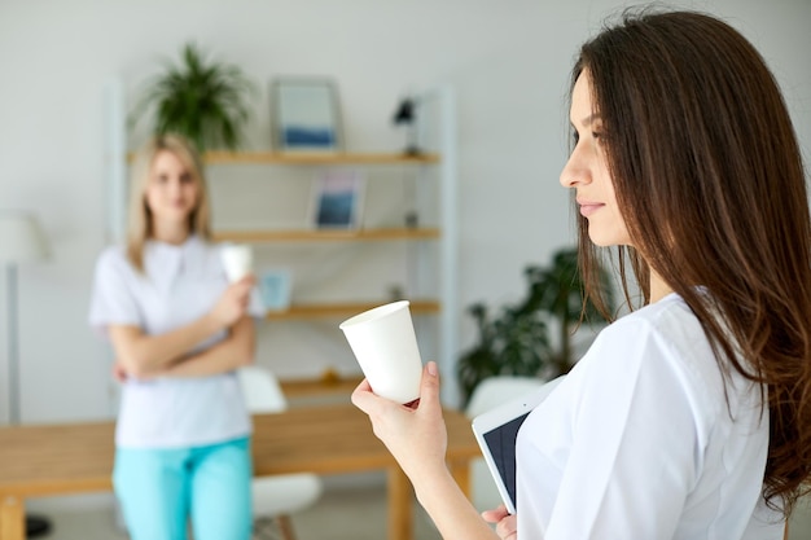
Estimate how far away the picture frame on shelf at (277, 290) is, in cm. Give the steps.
Edge pixels: (275, 269), (275, 310)
Actual span: about 21.2 cm
Span in pixels = 310 - 269 = 41 px
Focal length: about 980 px
Depth = focal length * actual span / span in pixels = 980 * 21.2 / 41 = 506.7 cm
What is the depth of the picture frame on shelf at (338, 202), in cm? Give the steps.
Edge pixels: (339, 170), (339, 228)
Actual span: about 29.9 cm
Span in pixels = 228 - 170 = 58 px
Depth = focal length * actual span / span in pixels = 980 * 29.9 / 58 = 505.2 cm
